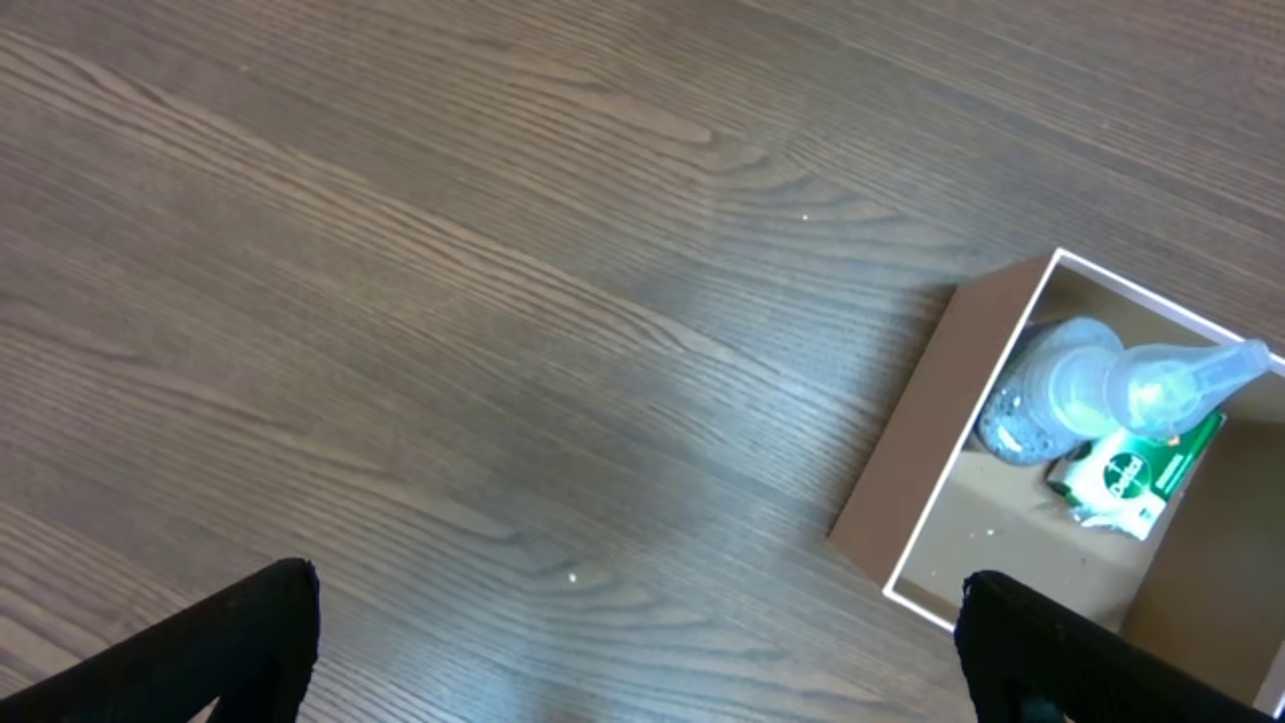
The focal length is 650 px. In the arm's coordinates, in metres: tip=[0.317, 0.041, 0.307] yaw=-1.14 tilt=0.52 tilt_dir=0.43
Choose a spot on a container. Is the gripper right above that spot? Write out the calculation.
Container: pixel (914, 472)
Spot straight below the gripper: (640, 449)
Offset right in the picture ≈ 0.140 m
Offset up in the picture ≈ -0.006 m
Picture right, in the arm's axes = (cos(yaw), sin(yaw)) = (cos(-1.14), sin(-1.14)) = (0.418, -0.909)
Picture up, in the arm's axes = (-sin(yaw), cos(yaw)) = (0.909, 0.418)
Move = offset right × picture right + offset up × picture up = 0.140 × (0.418, -0.909) + (-0.006) × (0.909, 0.418) = (0.053, -0.130) m
New position = tip + move = (0.317, 0.041) + (0.053, -0.130) = (0.370, -0.089) m
Distance to move = √(0.053² + (-0.130)²) = 0.140 m
Lined up (within 0.02 m)? 0.140 ≥ 0.02, so no
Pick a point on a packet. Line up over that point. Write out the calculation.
Packet: pixel (1135, 466)
Spot straight below the gripper: (640, 449)
Offset right in the picture ≈ 0.288 m
Offset up in the picture ≈ -0.005 m
Picture right, in the arm's axes = (cos(yaw), sin(yaw)) = (cos(-1.14), sin(-1.14)) = (0.418, -0.909)
Picture up, in the arm's axes = (-sin(yaw), cos(yaw)) = (0.909, 0.418)
Move = offset right × picture right + offset up × picture up = 0.288 × (0.418, -0.909) + (-0.005) × (0.909, 0.418) = (0.116, -0.264) m
New position = tip + move = (0.317, 0.041) + (0.116, -0.264) = (0.433, -0.223) m
Distance to move = √(0.116² + (-0.264)²) = 0.288 m
Lined up before moving (within 0.02 m)? 0.288 ≥ 0.02, so no
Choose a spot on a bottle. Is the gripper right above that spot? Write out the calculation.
Bottle: pixel (1085, 382)
Spot straight below the gripper: (640, 449)
Offset right in the picture ≈ 0.188 m
Offset up in the picture ≈ 0.039 m
Picture right, in the arm's axes = (cos(yaw), sin(yaw)) = (cos(-1.14), sin(-1.14)) = (0.418, -0.909)
Picture up, in the arm's axes = (-sin(yaw), cos(yaw)) = (0.909, 0.418)
Move = offset right × picture right + offset up × picture up = 0.188 × (0.418, -0.909) + 0.039 × (0.909, 0.418) = (0.114, -0.155) m
New position = tip + move = (0.317, 0.041) + (0.114, -0.155) = (0.431, -0.114) m
Distance to move = √(0.114² + (-0.155)²) = 0.192 m
Lined up (within 0.02 m)? 0.192 ≥ 0.02, so no
